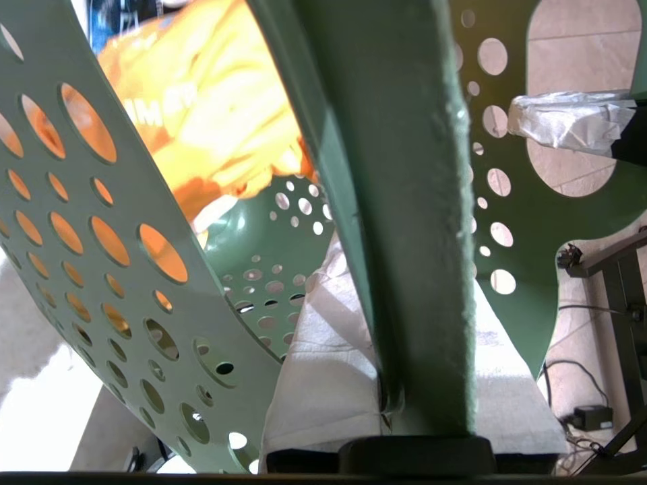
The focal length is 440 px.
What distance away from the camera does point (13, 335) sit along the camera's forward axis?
53.4cm

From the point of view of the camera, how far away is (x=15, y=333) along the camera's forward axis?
536mm

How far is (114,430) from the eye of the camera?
54.4cm

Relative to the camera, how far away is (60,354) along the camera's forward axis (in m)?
0.556

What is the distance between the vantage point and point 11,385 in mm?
527
